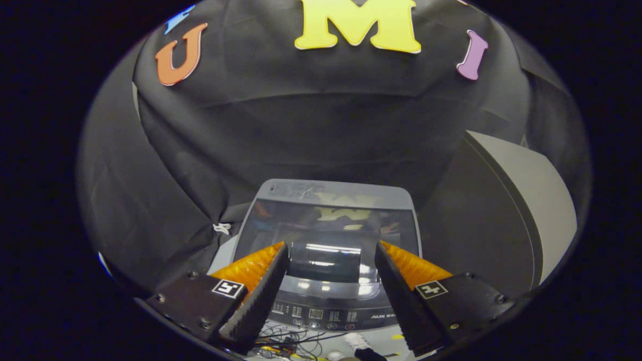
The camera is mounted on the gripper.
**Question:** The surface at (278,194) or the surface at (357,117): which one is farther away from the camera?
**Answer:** The surface at (357,117)

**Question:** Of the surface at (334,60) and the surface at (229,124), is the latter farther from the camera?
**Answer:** Yep

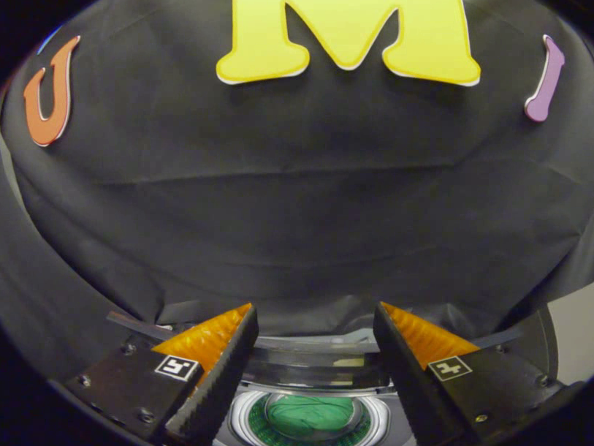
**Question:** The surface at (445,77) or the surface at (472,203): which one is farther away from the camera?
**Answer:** The surface at (472,203)

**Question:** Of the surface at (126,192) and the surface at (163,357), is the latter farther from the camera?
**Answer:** Nope

